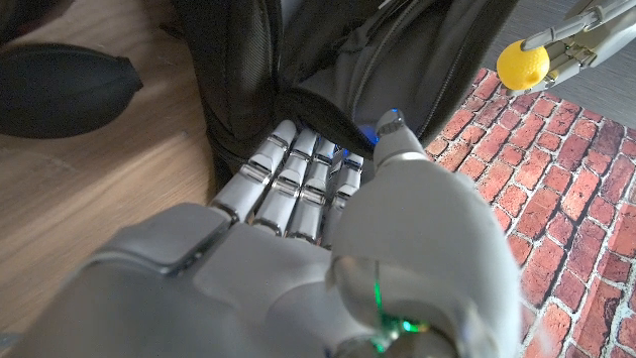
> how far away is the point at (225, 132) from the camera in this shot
20.9cm
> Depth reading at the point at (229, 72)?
16.1cm
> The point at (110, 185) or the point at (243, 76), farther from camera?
the point at (110, 185)
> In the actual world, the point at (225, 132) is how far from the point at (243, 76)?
6.4cm
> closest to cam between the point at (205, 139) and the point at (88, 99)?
the point at (88, 99)
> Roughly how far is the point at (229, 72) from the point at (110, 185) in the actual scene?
18.9cm
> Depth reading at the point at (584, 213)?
65.3cm
